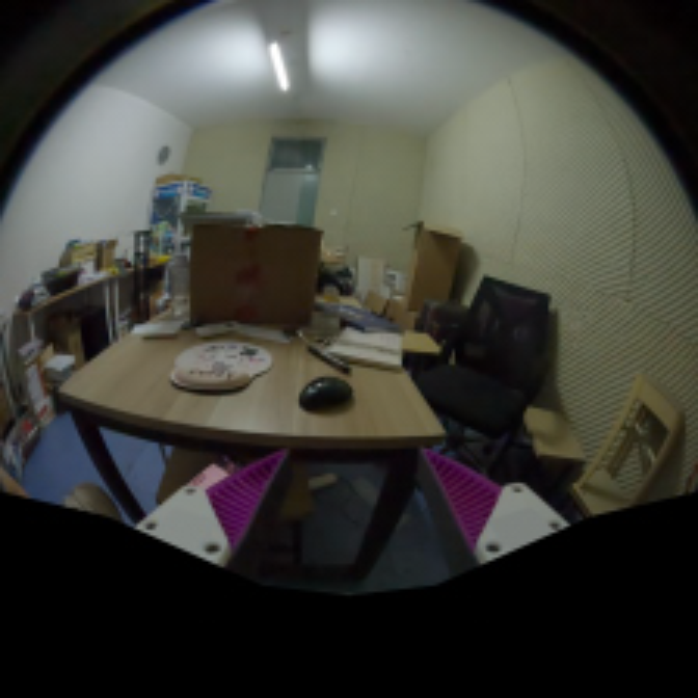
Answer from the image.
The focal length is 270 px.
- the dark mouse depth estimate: 467 millimetres.
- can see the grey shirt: No.
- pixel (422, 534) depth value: 910 millimetres.
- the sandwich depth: Not in view.
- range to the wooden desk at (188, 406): 399 millimetres.
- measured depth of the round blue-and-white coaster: No round blue-and-white coaster in this image.
